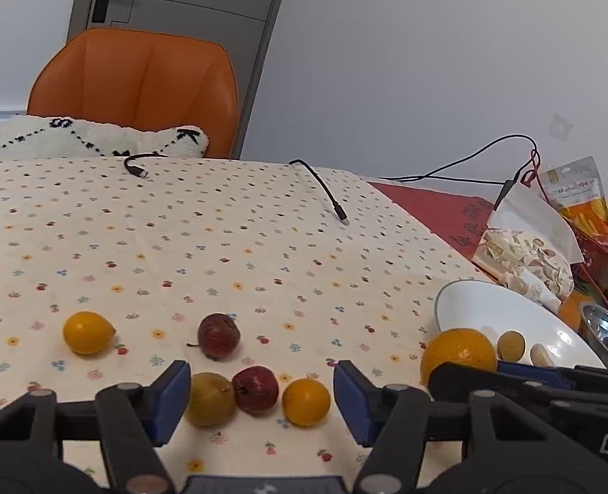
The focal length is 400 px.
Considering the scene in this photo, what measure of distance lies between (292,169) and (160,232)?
0.296 m

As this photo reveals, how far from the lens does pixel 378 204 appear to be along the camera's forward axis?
1.839 feet

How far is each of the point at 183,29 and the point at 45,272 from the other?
1.545 m

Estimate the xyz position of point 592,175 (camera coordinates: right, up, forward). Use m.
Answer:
(0.604, 0.159, 0.661)

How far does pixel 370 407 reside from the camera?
105 millimetres

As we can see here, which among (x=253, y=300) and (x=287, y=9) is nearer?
(x=253, y=300)

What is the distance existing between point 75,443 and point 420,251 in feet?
1.318

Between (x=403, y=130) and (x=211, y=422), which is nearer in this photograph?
(x=211, y=422)

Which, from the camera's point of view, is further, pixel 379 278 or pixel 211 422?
pixel 379 278

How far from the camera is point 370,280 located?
0.359 metres

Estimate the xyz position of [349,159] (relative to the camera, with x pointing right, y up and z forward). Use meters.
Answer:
(0.156, 0.297, 1.325)

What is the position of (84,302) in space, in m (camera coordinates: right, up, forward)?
(-0.136, -0.033, 0.220)

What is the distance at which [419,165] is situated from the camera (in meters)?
1.105

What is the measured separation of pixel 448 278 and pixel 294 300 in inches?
8.09

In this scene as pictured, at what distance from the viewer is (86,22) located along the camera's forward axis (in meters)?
1.181

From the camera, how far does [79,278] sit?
0.238 meters

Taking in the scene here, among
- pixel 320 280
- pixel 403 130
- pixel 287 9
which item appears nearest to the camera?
pixel 320 280

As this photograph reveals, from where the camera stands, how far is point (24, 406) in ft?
0.239

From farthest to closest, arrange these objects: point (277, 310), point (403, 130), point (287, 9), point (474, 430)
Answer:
point (287, 9) → point (403, 130) → point (277, 310) → point (474, 430)

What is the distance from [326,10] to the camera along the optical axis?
1.353 m

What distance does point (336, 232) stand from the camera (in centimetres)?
42.6

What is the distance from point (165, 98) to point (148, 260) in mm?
658

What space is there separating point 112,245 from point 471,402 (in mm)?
273
